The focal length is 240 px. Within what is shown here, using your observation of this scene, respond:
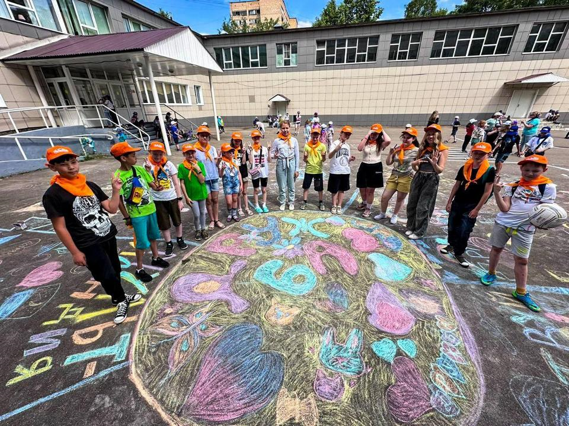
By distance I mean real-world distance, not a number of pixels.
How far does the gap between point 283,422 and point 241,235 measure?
11.1 feet

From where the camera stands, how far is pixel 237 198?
573cm

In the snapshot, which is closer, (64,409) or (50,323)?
(64,409)

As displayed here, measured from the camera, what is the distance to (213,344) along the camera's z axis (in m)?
2.75

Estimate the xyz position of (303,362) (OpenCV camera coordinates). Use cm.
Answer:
(20, 158, 254)

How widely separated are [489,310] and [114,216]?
771 centimetres

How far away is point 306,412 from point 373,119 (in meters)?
26.3

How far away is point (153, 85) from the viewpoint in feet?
36.0

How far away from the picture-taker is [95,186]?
2.87 metres

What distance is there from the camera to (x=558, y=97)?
20.8 m

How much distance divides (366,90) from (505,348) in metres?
25.3

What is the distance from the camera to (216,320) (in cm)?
307

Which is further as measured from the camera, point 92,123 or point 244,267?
point 92,123

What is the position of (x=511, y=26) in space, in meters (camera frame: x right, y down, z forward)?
(18.78, -15.44, 19.92)

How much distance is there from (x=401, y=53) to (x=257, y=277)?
2651 centimetres

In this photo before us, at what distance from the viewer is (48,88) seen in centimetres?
1272

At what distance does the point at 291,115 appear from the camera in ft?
83.9

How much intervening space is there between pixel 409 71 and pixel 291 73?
1104cm

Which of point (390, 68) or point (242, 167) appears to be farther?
point (390, 68)

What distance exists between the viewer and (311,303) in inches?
129

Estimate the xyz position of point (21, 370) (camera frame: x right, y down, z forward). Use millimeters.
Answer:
(-2737, 1645, 2504)

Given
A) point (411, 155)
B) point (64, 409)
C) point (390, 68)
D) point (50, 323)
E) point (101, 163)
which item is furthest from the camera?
point (390, 68)

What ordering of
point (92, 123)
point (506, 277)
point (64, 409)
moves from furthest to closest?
1. point (92, 123)
2. point (506, 277)
3. point (64, 409)
